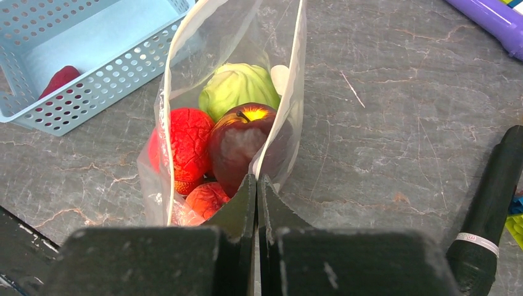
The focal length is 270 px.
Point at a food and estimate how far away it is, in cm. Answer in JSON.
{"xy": [240, 132], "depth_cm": 20.4}
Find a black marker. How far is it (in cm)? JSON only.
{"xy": [473, 253], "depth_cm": 28.1}
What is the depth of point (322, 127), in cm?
37.9
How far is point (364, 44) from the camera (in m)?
0.42
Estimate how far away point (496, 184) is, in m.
0.31
